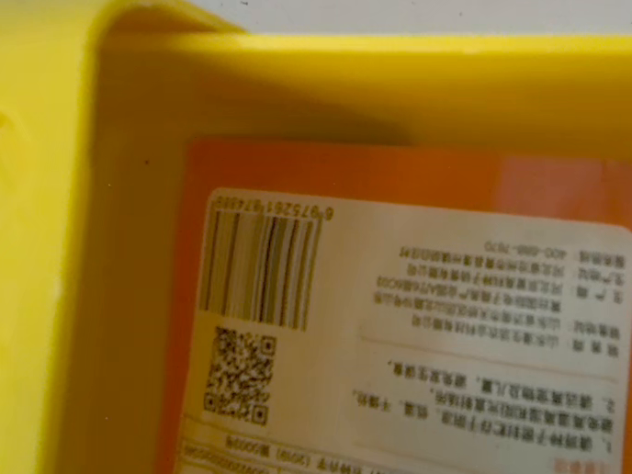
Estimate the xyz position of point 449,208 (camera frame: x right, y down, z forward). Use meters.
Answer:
(0.025, -0.005, 0.112)

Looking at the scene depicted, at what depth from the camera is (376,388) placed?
0.120m

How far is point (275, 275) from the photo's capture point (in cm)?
13.1

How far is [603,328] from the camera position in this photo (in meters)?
0.097

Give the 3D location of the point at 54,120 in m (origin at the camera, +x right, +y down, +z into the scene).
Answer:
(-0.029, -0.013, 0.083)

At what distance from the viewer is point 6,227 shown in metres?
0.088

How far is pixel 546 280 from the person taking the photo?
0.334 feet

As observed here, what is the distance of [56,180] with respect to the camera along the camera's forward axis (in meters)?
0.081

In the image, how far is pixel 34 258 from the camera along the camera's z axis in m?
0.083

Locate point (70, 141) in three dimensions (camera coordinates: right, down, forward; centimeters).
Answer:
(-2.7, -1.1, 8.1)

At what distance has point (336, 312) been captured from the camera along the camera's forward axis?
124 millimetres

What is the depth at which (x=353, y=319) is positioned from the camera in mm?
122
